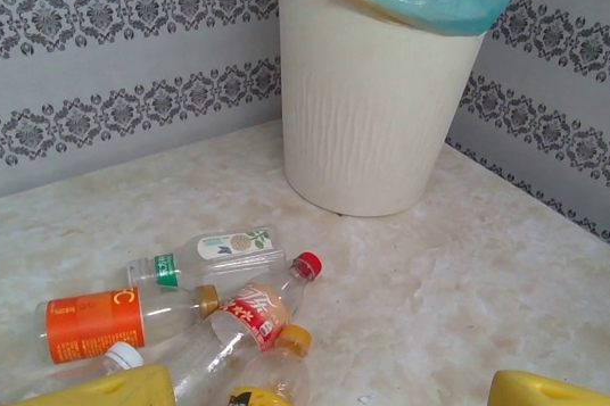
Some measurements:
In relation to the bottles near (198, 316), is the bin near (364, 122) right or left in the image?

right

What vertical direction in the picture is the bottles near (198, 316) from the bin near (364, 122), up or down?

down

